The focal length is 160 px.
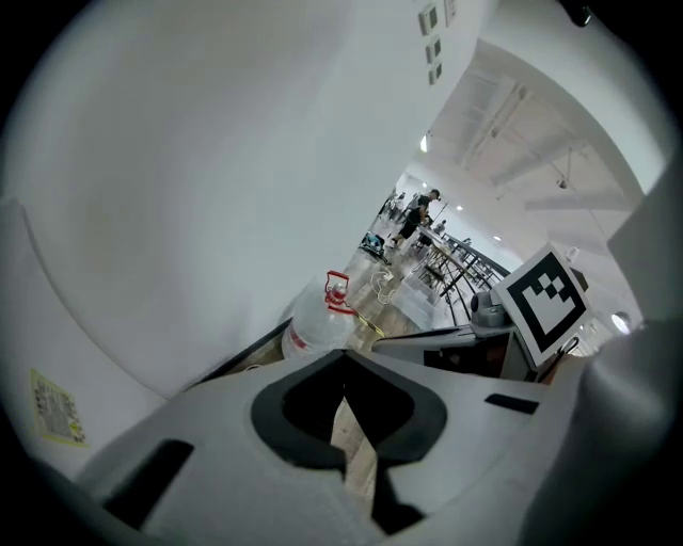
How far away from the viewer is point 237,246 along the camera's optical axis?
30.4 centimetres

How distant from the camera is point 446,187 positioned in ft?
12.77

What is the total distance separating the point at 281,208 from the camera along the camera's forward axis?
1.110 feet

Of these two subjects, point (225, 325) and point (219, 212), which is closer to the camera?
point (219, 212)

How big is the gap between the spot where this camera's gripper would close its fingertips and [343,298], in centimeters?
52.5

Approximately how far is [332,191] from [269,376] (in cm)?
48.4

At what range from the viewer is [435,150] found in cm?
358.6

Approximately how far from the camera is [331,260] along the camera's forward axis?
2.813 ft

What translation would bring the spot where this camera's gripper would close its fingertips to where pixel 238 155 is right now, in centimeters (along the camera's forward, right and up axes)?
(7.6, -15.8, 23.0)

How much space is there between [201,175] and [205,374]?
0.72 meters

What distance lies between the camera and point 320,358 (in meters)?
0.09

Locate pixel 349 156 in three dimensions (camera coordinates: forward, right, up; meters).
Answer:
(0.392, 0.028, 0.326)

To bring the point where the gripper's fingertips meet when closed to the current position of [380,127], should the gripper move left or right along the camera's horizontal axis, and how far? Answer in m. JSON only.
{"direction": "right", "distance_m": 0.119}

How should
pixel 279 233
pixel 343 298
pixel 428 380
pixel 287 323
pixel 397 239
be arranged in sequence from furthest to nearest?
pixel 397 239
pixel 287 323
pixel 343 298
pixel 279 233
pixel 428 380

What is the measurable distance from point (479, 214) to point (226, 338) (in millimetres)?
5767

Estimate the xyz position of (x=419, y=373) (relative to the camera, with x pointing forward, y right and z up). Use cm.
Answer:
(7.2, 4.2, -5.3)

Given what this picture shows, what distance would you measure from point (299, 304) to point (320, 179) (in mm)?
522

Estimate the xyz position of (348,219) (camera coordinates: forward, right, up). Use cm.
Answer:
(67.7, 3.9, 23.4)

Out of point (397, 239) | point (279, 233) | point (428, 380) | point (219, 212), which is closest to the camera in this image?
point (428, 380)

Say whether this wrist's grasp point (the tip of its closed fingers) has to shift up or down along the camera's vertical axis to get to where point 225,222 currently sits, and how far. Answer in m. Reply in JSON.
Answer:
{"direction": "up", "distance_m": 0.144}

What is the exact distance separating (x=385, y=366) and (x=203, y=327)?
48.2 centimetres

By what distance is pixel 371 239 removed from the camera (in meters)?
2.73

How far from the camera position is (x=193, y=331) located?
31.9 centimetres

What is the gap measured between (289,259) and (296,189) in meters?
0.24

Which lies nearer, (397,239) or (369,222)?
(369,222)

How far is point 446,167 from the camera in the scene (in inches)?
142.96

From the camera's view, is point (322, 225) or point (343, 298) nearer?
point (322, 225)
